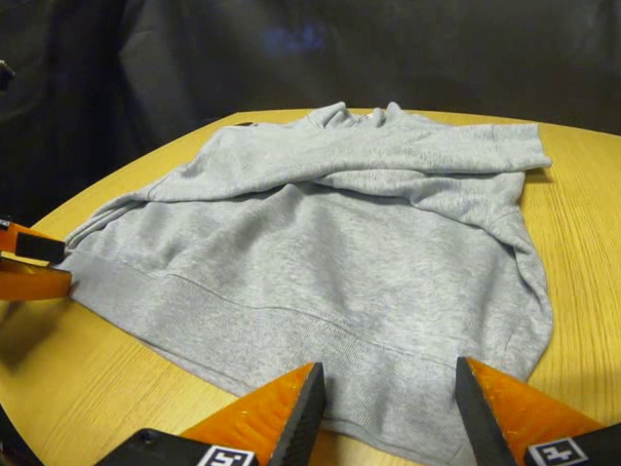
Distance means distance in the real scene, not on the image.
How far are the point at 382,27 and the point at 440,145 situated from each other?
0.388 metres

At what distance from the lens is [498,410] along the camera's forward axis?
8.4cm

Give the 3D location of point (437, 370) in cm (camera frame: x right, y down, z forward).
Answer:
(5.7, 7.5, 13.6)

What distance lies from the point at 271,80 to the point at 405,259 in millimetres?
666

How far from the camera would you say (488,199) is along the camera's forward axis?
0.773ft

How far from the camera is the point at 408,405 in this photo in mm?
125

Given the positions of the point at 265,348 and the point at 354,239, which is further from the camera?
the point at 354,239

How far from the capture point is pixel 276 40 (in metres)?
0.625

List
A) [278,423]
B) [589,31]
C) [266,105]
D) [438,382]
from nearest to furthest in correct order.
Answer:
[278,423]
[438,382]
[589,31]
[266,105]

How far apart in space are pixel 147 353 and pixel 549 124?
67.7cm

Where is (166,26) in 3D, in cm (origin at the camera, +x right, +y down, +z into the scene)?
(-46.2, -64.6, 69.7)

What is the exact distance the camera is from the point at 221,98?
79.9 centimetres

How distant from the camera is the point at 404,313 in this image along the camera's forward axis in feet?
0.563

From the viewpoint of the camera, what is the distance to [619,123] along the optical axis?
38.2 centimetres

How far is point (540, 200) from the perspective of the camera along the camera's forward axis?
24.6 cm

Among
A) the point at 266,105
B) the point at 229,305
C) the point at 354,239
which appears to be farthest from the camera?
the point at 266,105

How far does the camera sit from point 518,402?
8.5 cm

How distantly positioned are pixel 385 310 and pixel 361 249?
2.54 inches

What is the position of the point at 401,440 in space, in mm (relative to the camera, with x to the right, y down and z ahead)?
(32, 101, 111)

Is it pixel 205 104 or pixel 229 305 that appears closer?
pixel 229 305

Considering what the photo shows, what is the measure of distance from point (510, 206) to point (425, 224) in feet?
0.233

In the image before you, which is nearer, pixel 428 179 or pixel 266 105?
pixel 428 179

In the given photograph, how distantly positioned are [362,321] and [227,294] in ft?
0.304
